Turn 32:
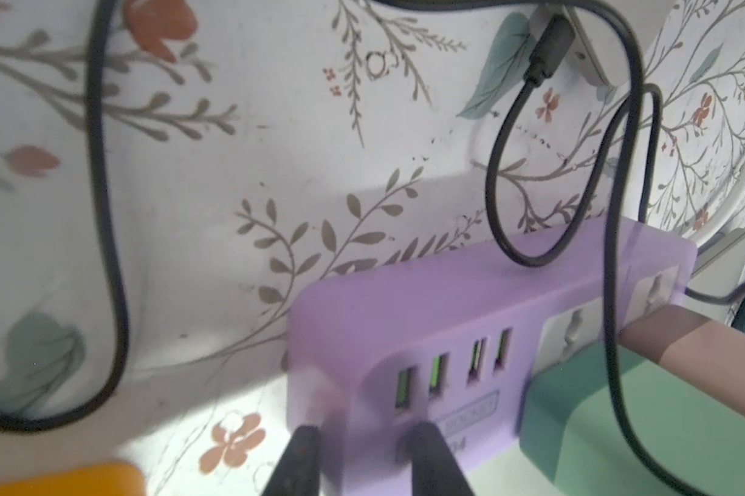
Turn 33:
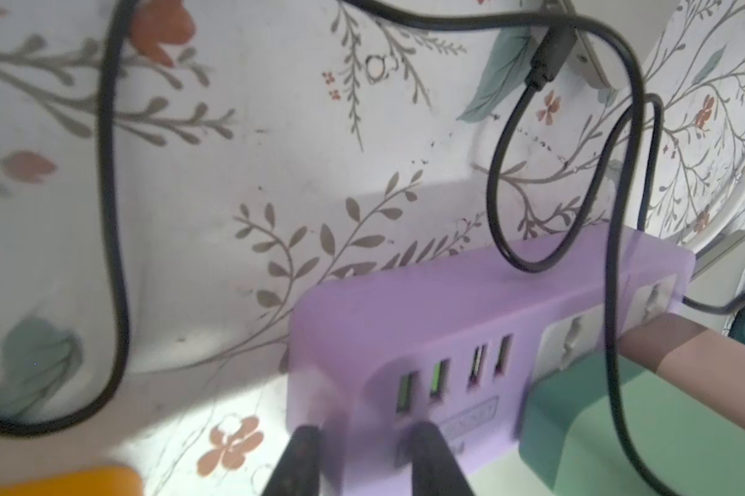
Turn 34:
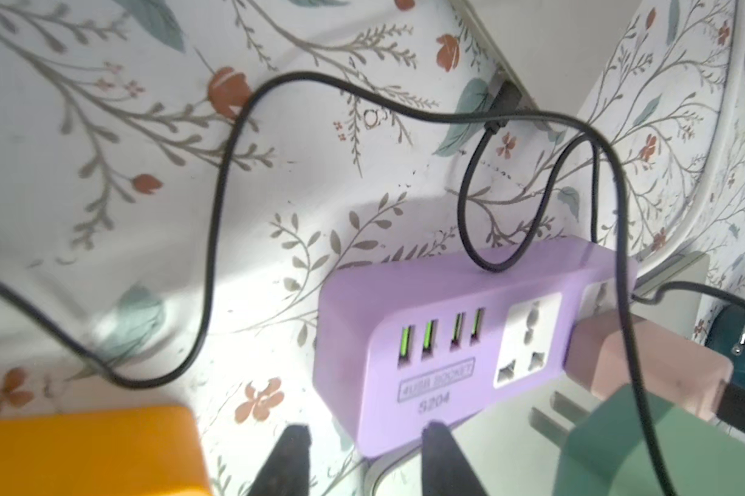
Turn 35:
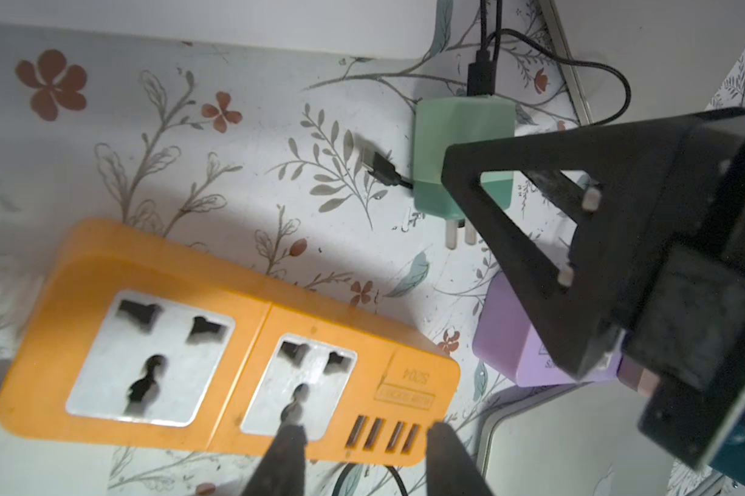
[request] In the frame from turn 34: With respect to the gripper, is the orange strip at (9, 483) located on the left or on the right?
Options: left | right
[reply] left
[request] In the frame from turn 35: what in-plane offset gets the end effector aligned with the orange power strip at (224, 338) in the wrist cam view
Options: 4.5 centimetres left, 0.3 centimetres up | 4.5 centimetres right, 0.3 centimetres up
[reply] 4.5 centimetres left, 0.3 centimetres up
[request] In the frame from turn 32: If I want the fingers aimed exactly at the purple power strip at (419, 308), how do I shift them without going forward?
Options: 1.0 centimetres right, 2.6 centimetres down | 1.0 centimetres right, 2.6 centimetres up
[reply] 1.0 centimetres right, 2.6 centimetres up
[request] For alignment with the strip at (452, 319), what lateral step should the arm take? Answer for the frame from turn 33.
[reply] 1.7 centimetres right
